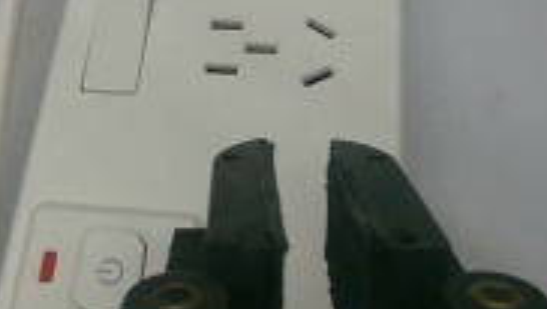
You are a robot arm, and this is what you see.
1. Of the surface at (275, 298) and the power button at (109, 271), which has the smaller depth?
The surface at (275, 298), it seems.
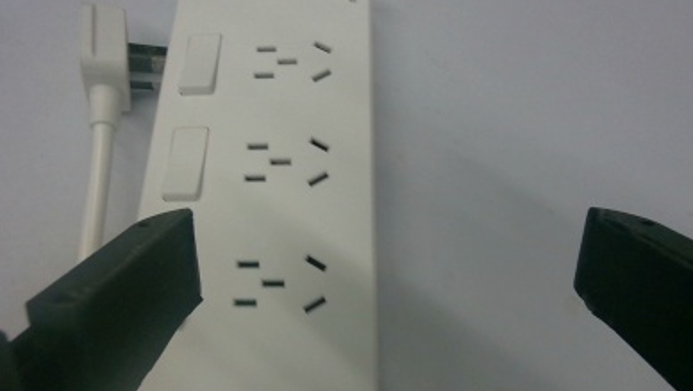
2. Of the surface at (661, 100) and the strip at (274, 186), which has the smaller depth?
The strip at (274, 186), it seems.
